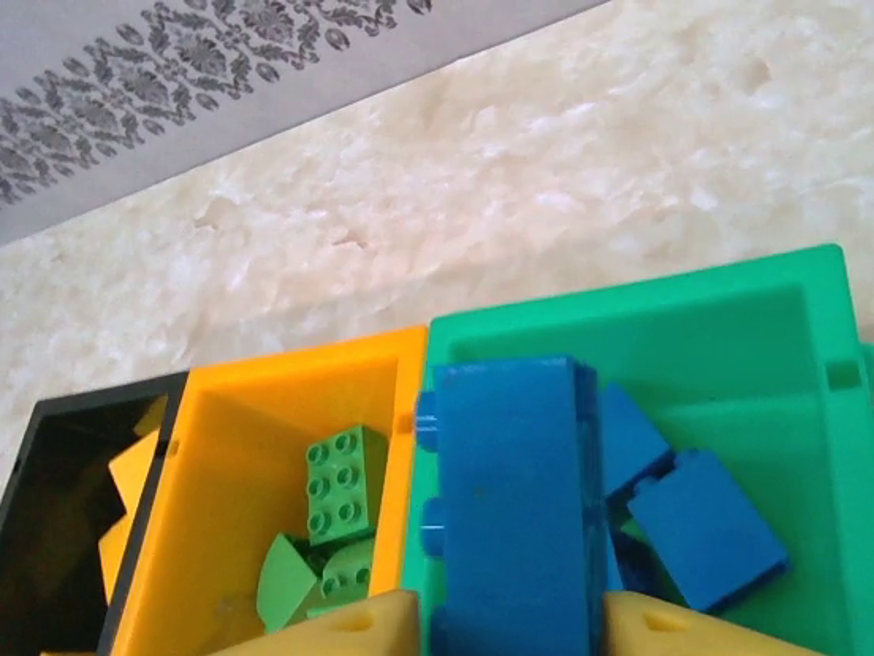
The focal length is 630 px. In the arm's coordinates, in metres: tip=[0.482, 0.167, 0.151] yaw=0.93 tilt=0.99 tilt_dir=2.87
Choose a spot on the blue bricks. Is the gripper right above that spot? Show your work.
Blue bricks: pixel (705, 531)
Spot straight below the gripper: (511, 622)
Gap right in the image ≈ 0.010 m
Gap up in the image ≈ 0.032 m
Image right, in the arm's axes = (cos(yaw), sin(yaw)) = (cos(0.93), sin(0.93)) = (0.598, 0.802)
Image up, in the arm's axes = (-sin(yaw), cos(yaw)) = (-0.802, 0.598)
Move = gap right × image right + gap up × image up = 0.010 × (0.598, 0.802) + 0.032 × (-0.802, 0.598) = (-0.020, 0.027) m
Target = tip + move = (0.482, 0.167) + (-0.020, 0.027) = (0.462, 0.194) m
Distance to move = √((-0.020)² + 0.027²) = 0.034 m
Lined up (within 0.02 m)? 0.034 ≥ 0.02, so no
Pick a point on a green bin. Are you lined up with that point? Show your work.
Green bin: pixel (792, 286)
Spot straight below the gripper: (511, 622)
Gap right in the image ≈ 0.048 m
Gap up in the image ≈ 0.079 m
Image right, in the arm's axes = (cos(yaw), sin(yaw)) = (cos(0.93), sin(0.93)) = (0.598, 0.802)
Image up, in the arm's axes = (-sin(yaw), cos(yaw)) = (-0.802, 0.598)
Move = gap right × image right + gap up × image up = 0.048 × (0.598, 0.802) + 0.079 × (-0.802, 0.598) = (-0.035, 0.086) m
Target = tip + move = (0.482, 0.167) + (-0.035, 0.086) = (0.447, 0.253) m
Distance to move = √((-0.035)² + 0.086²) = 0.093 m
Lined up (within 0.02 m)? 0.093 ≥ 0.02, so no
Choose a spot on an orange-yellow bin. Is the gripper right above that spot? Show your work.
Orange-yellow bin: pixel (301, 368)
Spot straight below the gripper: (511, 622)
Gap right in the image ≈ -0.115 m
Gap up in the image ≈ 0.096 m
Image right, in the arm's axes = (cos(yaw), sin(yaw)) = (cos(0.93), sin(0.93)) = (0.598, 0.802)
Image up, in the arm's axes = (-sin(yaw), cos(yaw)) = (-0.802, 0.598)
Move = gap right × image right + gap up × image up = -0.115 × (0.598, 0.802) + 0.096 × (-0.802, 0.598) = (-0.146, -0.035) m
Target = tip + move = (0.482, 0.167) + (-0.146, -0.035) = (0.336, 0.132) m
Distance to move = √((-0.146)² + (-0.035)²) = 0.150 m
Lined up (within 0.02 m)? 0.150 ≥ 0.02, so no
